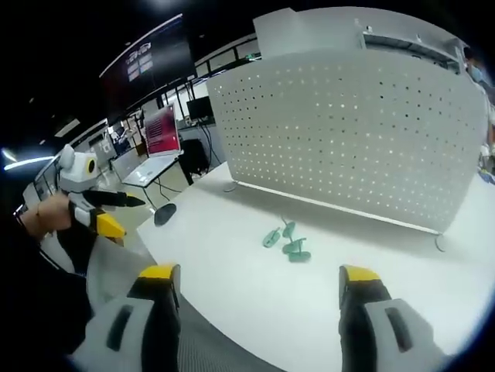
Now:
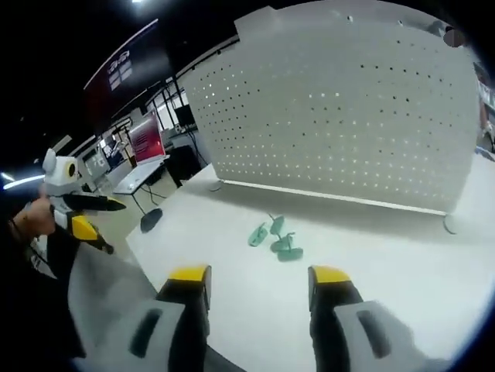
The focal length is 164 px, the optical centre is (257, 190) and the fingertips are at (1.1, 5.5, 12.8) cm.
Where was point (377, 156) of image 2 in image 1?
[384, 168]
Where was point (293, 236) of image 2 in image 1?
[304, 241]
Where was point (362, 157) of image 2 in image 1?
[370, 168]
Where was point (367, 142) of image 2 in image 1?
[376, 155]
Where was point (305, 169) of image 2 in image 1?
[316, 179]
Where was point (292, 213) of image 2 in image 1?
[303, 220]
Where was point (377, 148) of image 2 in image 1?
[385, 161]
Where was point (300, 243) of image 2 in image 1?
[308, 248]
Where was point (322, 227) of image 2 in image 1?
[329, 235]
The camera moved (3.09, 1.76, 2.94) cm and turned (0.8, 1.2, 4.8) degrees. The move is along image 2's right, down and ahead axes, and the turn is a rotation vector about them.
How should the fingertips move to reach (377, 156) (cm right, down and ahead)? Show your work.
Same point in image 1: (384, 168)
Lens distortion: too large to triangulate
Depth by eye ≈ 23.8 cm
Right of the camera ≈ 22.2 cm
Down from the camera ≈ -6.2 cm
Offset = (right, down, depth) − fingertips = (22.2, -6.2, 23.8) − (1.1, 5.5, 12.8) = (21.1, -11.7, 11.0) cm
Would the fingertips close on that exact spot? no
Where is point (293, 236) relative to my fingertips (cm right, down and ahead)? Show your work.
Same point in image 1: (304, 241)
Lens distortion: too large to triangulate
Depth by eye ≈ 29.8 cm
Right of the camera ≈ 6.9 cm
Down from the camera ≈ 8.8 cm
Offset = (right, down, depth) − fingertips = (6.9, 8.8, 29.8) − (1.1, 5.5, 12.8) = (5.8, 3.3, 17.0) cm
Would the fingertips close on that exact spot? no
